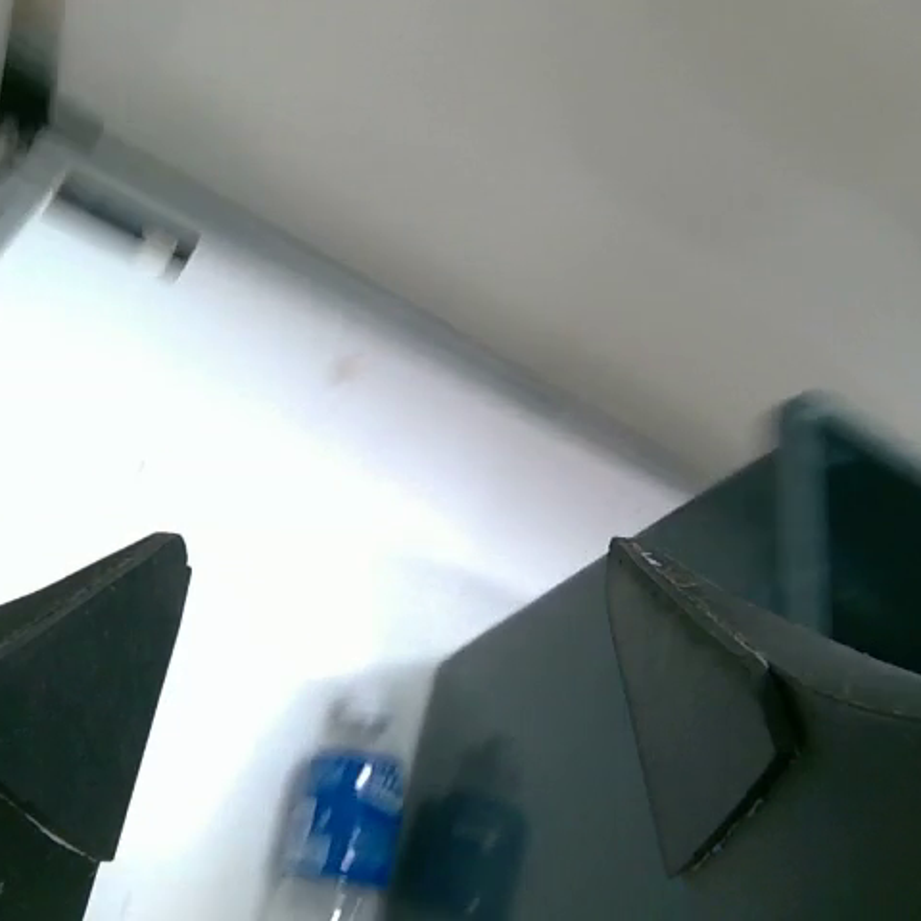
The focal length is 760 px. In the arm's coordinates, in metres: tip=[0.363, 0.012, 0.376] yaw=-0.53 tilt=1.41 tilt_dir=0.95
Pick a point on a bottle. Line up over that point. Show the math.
Bottle: pixel (342, 839)
Going straight down, the gripper lands at: (110, 761)
Gap right in the picture ~ 0.125 m
Gap up in the picture ~ -0.039 m
Picture right, in the arm's axes = (cos(yaw), sin(yaw)) = (cos(-0.53), sin(-0.53)) = (0.863, -0.506)
Picture up, in the arm's axes = (-sin(yaw), cos(yaw)) = (0.506, 0.863)
Move = gap right * picture right + gap up * picture up = 0.125 * (0.863, -0.506) + (-0.039) * (0.506, 0.863) = (0.088, -0.097) m
New position = tip + move = (0.363, 0.012) + (0.088, -0.097) = (0.451, -0.085) m
Length of the move = sqrt(0.088**2 + (-0.097)**2) = 0.131 m
Lined up before moving (within 0.02 m)? 0.131 >= 0.02, so no
